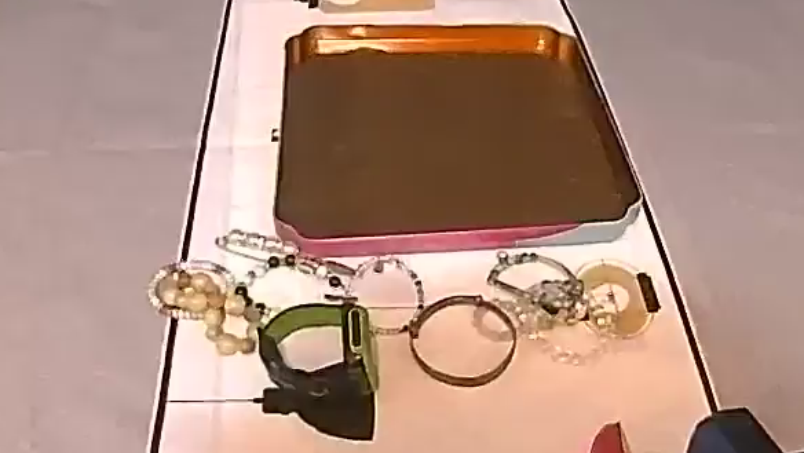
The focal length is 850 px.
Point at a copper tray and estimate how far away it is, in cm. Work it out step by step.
Pixel: (416, 137)
Edges: (280, 140), (618, 140)
Span in pixels = 618 - 280 = 338 px
Real span ~ 26.3 cm
Distance from the camera = focal length * real span / span in pixels = 850 * 26.3 / 338 = 66.1 cm
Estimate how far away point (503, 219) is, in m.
0.58
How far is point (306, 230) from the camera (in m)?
0.58
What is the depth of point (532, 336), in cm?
49.9
